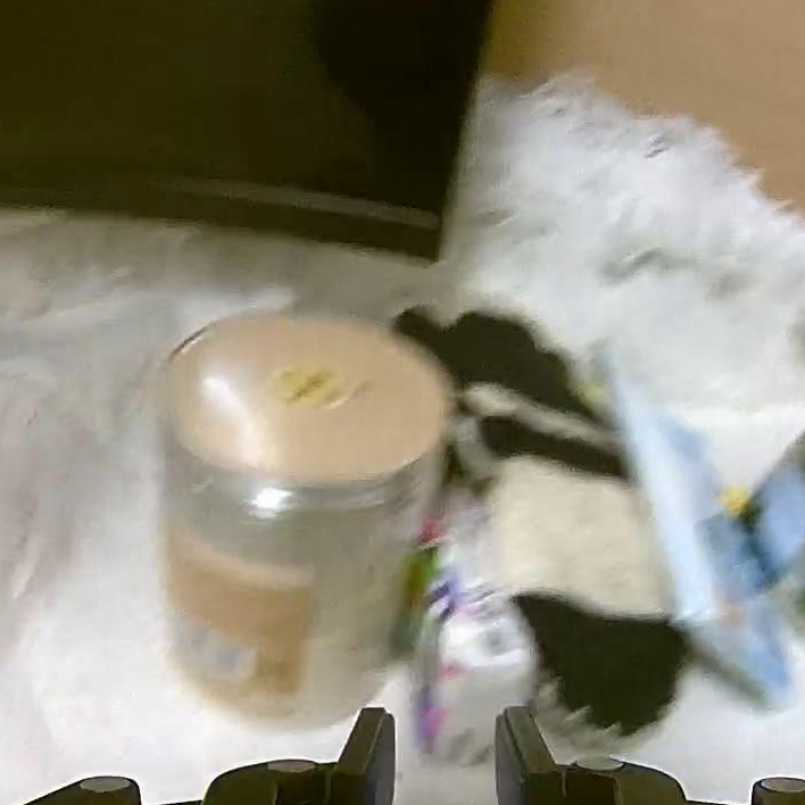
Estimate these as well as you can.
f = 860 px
(1) Planning a pinch grasp: is the jar narrower than the 1.2 inches finger gap? True or false?
Solution: false
(2) How long is the jar in actual size? [inches]
Solution: roughly 4.7 inches
(3) Say the depth of the jar. [inches]
Solution: roughly 7.5 inches
